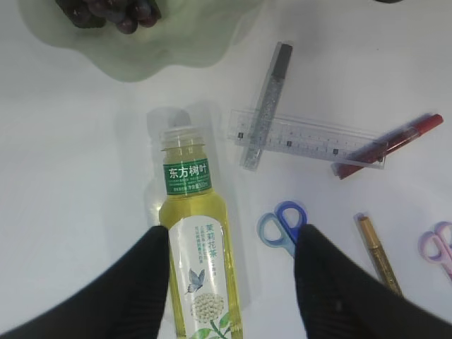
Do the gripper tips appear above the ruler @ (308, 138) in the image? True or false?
False

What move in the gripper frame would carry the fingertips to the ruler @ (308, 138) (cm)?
Right 8.2 cm, then down 3.8 cm, then forward 24.5 cm

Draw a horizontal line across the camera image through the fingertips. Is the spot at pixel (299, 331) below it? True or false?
True

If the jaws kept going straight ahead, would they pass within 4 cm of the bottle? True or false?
False

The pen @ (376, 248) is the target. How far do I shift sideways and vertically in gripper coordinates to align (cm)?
Right 15.4 cm, then down 14.9 cm

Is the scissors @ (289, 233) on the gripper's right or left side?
Right

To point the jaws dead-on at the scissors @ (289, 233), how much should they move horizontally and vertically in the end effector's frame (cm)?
Right 6.2 cm, then down 12.8 cm

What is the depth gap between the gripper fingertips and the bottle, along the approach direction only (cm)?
15.2 cm

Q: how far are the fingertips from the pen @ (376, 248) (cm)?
30.0 cm

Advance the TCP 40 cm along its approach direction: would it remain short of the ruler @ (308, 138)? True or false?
False

